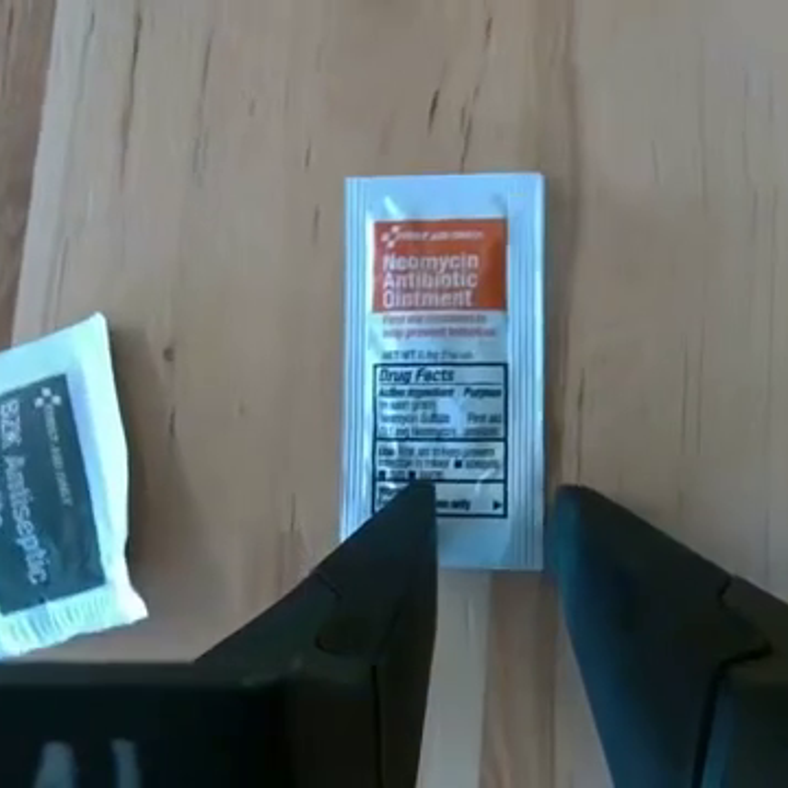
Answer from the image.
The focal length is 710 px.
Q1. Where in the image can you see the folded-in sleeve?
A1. not in the image

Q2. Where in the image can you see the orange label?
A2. (441, 265)

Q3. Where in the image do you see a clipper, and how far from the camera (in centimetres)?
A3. not in the image

